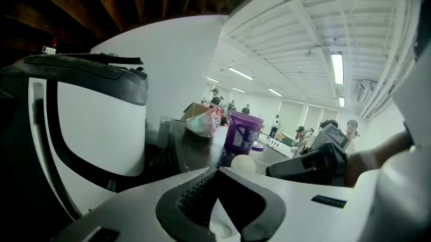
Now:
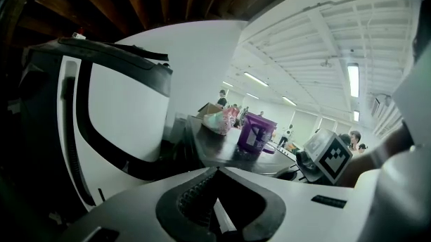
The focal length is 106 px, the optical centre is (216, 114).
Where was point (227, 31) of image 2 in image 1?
[207, 26]
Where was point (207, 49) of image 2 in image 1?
[187, 47]
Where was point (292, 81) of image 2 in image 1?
[276, 73]
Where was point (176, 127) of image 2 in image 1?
[162, 131]
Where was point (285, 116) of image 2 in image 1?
[271, 107]
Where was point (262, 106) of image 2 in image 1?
[248, 99]
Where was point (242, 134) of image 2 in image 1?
[228, 135]
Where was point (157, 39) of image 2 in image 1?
[134, 40]
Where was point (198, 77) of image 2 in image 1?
[181, 77]
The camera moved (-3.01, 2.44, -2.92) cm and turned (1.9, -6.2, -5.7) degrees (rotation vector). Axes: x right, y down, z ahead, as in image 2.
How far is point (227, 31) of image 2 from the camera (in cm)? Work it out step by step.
In image 1: (207, 26)
Lens distortion: too large to triangulate
Depth by eye ≈ 148.5 cm
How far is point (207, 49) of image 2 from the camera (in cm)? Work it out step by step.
In image 1: (187, 47)
Lens distortion: too large to triangulate
Depth by eye ≈ 146.5 cm
